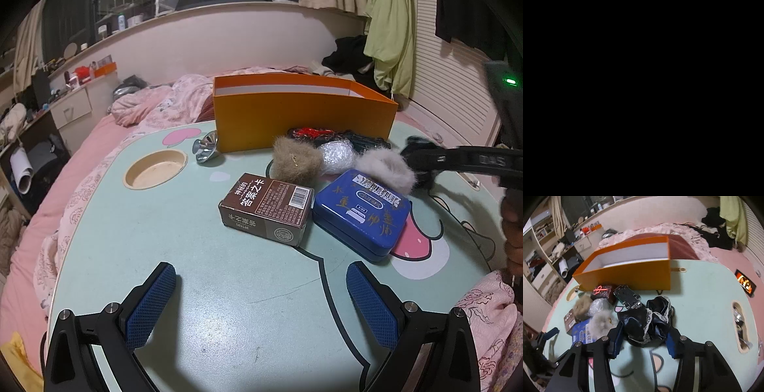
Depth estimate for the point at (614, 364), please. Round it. The depth is 11 cm.
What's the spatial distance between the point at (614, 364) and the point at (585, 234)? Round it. Just about 153 cm.
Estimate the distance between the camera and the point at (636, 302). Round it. It's 14 cm away.
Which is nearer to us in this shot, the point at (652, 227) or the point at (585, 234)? The closer one is the point at (652, 227).
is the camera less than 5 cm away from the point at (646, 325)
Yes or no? no
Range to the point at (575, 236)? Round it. Estimated at 120 cm.
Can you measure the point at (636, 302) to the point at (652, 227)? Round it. My estimate is 55 cm.
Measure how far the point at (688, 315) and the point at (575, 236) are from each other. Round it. Just about 220 cm.
